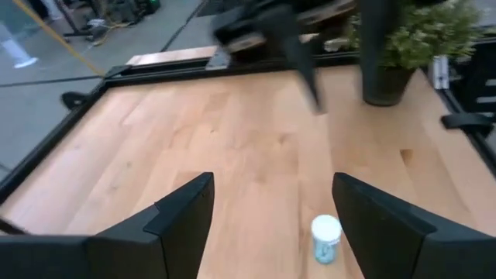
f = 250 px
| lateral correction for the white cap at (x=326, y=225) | right 0.060 m |
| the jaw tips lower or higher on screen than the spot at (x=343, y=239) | higher |
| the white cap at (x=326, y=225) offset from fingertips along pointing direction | 0.095 m |
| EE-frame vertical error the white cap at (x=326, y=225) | down 0.096 m |
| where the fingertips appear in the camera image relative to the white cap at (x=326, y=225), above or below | above |
